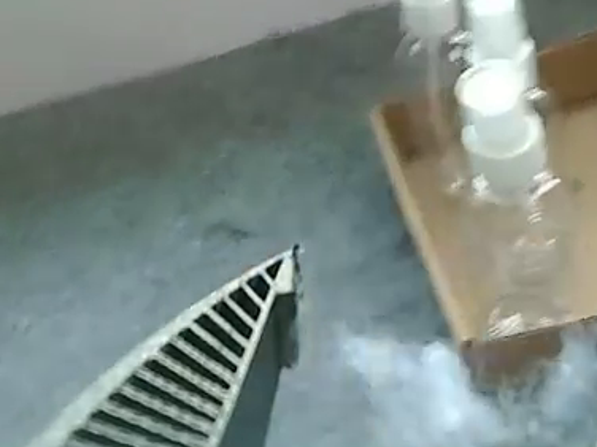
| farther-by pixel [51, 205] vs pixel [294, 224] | 69 mm |
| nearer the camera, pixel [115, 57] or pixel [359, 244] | pixel [359, 244] |
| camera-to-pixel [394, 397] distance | 309 mm |
